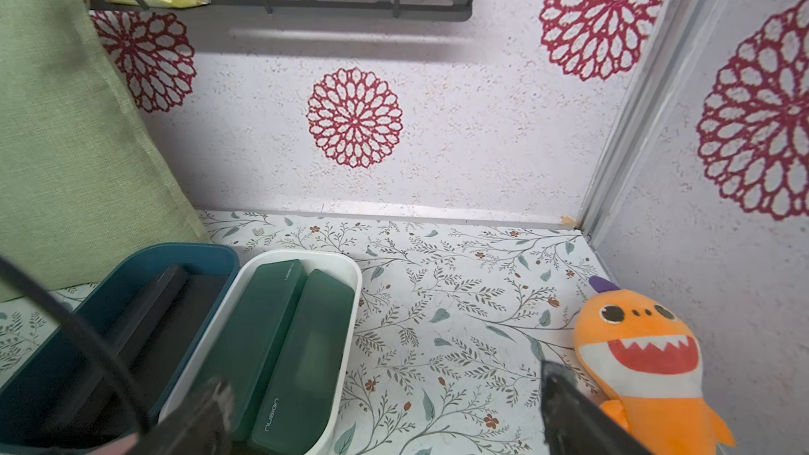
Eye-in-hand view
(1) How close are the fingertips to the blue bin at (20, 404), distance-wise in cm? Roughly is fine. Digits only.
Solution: 44
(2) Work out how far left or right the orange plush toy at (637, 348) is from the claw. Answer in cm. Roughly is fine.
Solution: 26 right
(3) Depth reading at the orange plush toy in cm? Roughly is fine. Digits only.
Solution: 33
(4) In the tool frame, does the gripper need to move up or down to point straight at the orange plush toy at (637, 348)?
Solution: down
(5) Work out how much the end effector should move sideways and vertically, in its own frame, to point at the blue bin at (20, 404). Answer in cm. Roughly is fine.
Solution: 36 left, 21 down
